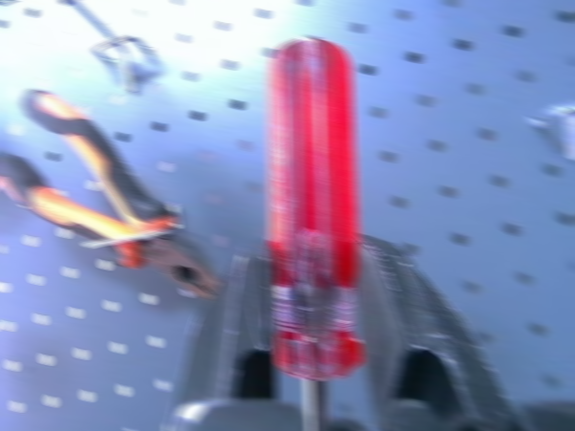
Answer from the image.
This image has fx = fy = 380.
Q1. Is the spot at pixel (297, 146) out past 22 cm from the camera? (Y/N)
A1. N

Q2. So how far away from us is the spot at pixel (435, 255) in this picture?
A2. 18.8 cm

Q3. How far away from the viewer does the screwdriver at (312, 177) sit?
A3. 9.8 cm

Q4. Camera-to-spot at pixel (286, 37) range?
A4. 20.9 cm

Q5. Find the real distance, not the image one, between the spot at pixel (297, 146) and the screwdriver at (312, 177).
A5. 0.9 cm

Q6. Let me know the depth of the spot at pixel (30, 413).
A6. 21.4 cm

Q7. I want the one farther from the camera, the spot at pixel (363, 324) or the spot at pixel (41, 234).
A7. the spot at pixel (41, 234)

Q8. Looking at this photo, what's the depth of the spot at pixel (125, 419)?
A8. 20.3 cm

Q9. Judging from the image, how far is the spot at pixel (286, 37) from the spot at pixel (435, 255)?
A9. 14.2 cm

